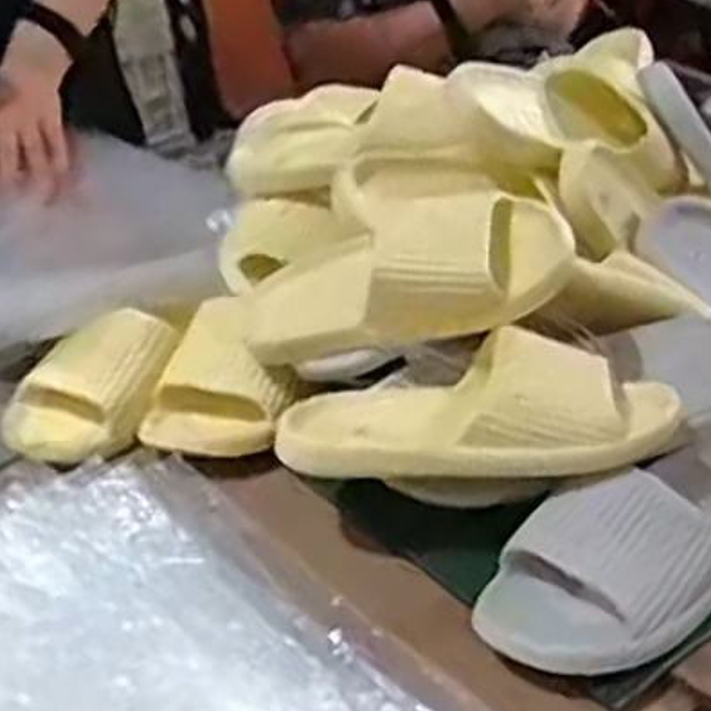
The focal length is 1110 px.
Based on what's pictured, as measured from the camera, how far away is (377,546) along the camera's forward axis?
781 millimetres

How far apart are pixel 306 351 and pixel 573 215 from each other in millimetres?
233

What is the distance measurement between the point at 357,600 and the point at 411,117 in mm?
399

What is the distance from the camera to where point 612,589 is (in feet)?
2.138

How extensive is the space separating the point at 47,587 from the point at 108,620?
0.043m

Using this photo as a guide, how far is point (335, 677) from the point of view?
594 mm

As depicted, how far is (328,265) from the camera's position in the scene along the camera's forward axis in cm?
80.8

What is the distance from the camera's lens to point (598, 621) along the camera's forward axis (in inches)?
25.43

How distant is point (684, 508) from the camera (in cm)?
67.8

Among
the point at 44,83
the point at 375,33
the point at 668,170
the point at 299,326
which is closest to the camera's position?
the point at 299,326

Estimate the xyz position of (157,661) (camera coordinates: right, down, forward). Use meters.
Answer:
(-0.106, 0.167, 0.617)

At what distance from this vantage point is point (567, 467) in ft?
2.225

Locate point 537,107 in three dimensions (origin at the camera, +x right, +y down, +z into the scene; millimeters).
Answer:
(149, -199, 914)

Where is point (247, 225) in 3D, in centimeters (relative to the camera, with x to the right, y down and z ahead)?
(-8.5, -10.5, 97.4)

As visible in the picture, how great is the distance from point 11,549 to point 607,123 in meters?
0.586

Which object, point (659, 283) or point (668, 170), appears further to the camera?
point (668, 170)

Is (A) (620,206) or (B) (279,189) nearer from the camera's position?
(A) (620,206)

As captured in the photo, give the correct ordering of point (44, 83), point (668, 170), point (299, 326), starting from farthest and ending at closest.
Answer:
1. point (44, 83)
2. point (668, 170)
3. point (299, 326)

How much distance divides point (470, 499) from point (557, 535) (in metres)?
0.084

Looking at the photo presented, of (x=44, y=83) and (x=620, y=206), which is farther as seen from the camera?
(x=44, y=83)

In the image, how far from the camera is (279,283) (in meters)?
0.846

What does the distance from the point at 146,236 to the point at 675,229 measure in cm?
63.6

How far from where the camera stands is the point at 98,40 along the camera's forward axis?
4.662 feet
